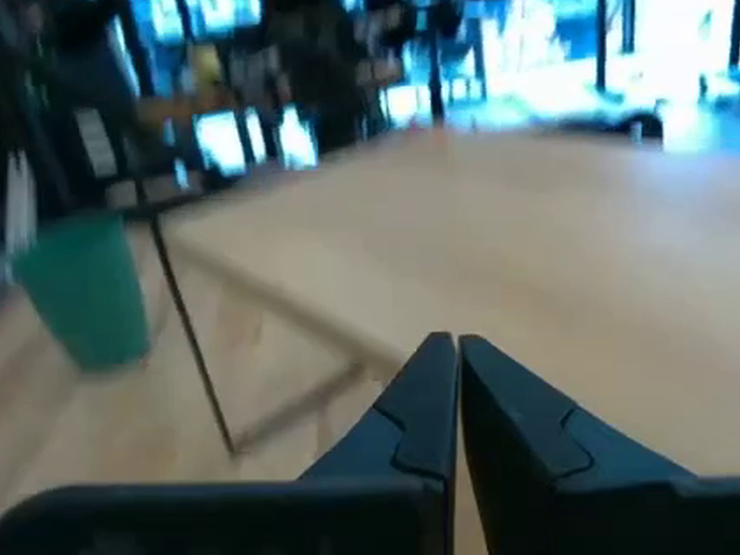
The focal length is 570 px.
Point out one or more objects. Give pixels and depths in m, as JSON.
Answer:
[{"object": "green cup", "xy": [83, 287], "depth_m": 0.408}]

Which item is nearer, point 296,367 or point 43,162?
point 296,367

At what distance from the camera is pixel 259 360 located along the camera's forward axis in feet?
1.38

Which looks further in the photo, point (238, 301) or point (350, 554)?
point (238, 301)

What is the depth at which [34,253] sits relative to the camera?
16.68 inches

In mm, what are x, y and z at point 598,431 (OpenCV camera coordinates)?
(27, 18, 66)

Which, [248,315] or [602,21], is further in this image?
[602,21]

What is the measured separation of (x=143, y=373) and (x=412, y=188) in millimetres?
262

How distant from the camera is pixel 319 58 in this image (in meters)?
0.55

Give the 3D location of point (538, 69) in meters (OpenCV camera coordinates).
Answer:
(1.340, -1.654, 4.381)

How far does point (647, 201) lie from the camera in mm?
222

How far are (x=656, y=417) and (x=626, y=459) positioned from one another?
0.236 ft

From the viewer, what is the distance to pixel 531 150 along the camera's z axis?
0.30 m

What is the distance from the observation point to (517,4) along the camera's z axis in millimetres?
4183

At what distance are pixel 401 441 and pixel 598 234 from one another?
0.16 meters

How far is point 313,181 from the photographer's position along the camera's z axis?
1.016 feet

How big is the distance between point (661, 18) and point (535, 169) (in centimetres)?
447.9

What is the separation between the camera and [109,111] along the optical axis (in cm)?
70.8
